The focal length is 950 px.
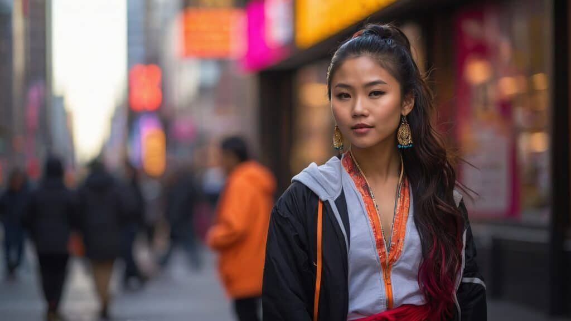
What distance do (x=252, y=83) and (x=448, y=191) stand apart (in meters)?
19.3

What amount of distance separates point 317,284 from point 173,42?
76.7m

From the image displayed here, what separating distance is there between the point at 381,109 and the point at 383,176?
0.27 metres

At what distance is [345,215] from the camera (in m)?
3.09

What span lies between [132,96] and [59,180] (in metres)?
58.2

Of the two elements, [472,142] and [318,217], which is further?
[472,142]

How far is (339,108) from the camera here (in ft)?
10.3

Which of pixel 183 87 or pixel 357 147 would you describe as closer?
pixel 357 147

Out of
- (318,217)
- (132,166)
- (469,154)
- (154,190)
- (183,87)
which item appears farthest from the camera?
(183,87)

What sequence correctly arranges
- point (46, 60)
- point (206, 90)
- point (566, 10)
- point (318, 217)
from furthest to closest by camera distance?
point (206, 90) > point (46, 60) > point (566, 10) > point (318, 217)

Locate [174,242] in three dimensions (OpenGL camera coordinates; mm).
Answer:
(-2070, -1528, -17844)

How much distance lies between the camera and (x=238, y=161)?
7711 mm

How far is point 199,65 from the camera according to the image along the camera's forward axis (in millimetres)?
62344

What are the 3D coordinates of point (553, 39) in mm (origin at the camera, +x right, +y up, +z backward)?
(2690, 1212, -9578)

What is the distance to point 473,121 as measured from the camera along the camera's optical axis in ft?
40.2

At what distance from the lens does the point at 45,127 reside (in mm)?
36312

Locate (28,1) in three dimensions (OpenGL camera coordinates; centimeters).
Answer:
(-733, 453, -2725)

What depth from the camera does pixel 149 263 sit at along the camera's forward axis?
19375 millimetres

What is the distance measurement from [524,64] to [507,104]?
650mm

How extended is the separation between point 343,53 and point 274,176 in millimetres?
16949

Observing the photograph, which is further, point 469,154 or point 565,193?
point 469,154

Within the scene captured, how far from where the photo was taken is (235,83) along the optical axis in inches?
1567

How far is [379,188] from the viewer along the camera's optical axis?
10.6 ft
